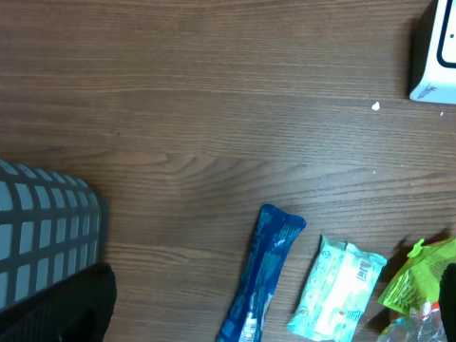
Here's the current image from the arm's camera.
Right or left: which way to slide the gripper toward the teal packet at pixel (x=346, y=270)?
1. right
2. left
1

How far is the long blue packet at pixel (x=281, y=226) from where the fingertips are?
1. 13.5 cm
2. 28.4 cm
2

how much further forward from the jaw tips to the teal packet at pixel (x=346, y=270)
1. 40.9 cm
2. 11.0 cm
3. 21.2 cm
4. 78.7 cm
3

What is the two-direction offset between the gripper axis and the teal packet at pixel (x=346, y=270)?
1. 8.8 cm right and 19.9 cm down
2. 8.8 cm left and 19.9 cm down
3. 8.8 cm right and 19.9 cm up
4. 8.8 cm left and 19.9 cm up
1

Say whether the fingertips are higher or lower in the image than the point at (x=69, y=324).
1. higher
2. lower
1

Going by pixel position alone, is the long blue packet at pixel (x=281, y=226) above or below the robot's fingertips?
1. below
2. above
2

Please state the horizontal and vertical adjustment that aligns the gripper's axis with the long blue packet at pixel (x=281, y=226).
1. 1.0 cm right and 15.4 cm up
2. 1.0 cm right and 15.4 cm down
2

